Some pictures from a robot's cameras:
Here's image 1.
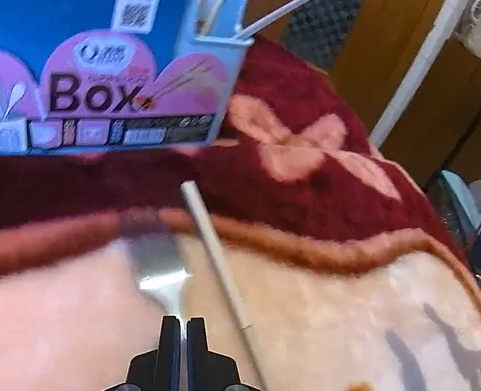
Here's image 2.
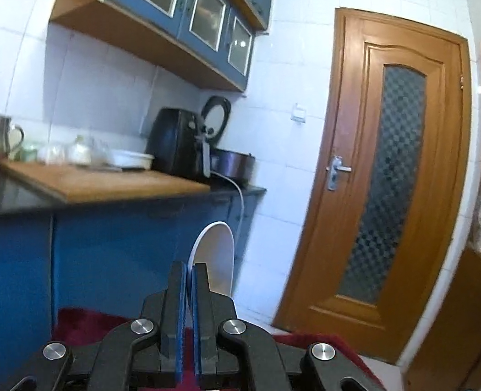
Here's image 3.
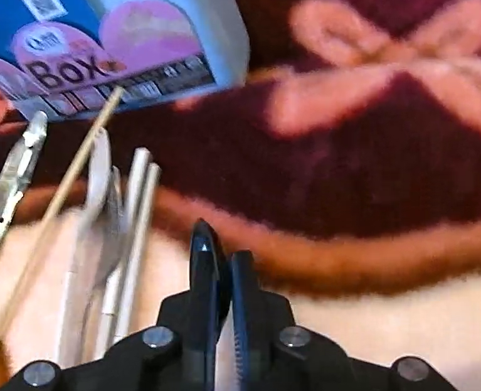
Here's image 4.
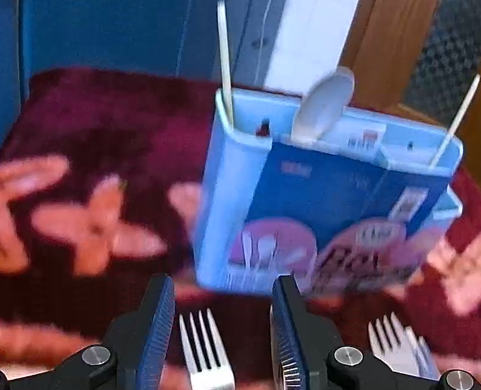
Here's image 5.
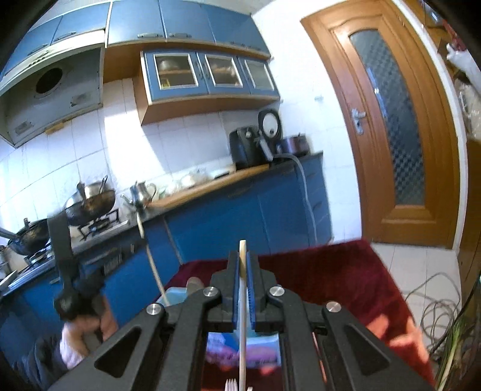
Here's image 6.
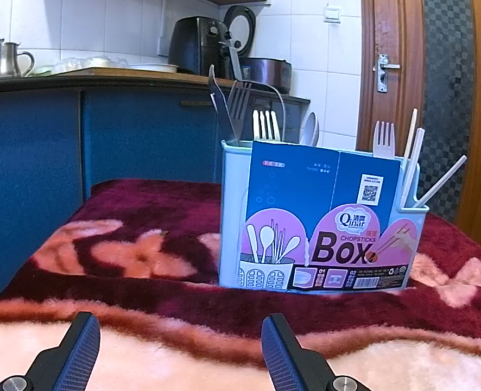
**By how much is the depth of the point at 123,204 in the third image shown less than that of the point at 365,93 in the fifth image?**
65.5 centimeters

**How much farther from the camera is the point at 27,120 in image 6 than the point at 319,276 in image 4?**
23.4 centimeters

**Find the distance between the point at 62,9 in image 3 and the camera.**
16.6 centimeters

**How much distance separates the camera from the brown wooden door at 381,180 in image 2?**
135.2 centimeters

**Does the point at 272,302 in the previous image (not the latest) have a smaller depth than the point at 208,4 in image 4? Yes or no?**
Yes

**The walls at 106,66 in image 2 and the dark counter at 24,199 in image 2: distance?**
83.2 centimeters

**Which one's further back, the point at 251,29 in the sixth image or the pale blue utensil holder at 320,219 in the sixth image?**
The point at 251,29 in the sixth image

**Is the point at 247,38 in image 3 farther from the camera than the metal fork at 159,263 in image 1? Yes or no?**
Yes

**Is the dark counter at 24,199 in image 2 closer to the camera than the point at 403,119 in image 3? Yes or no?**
No

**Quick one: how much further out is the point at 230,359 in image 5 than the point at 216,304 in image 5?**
12.7 centimeters

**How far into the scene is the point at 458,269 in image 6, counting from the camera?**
35.3 centimeters

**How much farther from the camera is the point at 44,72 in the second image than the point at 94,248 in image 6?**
43.8 centimeters

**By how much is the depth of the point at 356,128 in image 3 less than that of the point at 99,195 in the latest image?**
28.7 centimeters

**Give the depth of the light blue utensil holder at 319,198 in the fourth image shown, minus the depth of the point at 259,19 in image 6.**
-141.2 centimeters

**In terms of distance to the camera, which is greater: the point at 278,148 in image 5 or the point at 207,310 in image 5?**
The point at 278,148 in image 5

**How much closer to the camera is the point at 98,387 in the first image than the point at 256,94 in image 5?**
107.2 centimeters

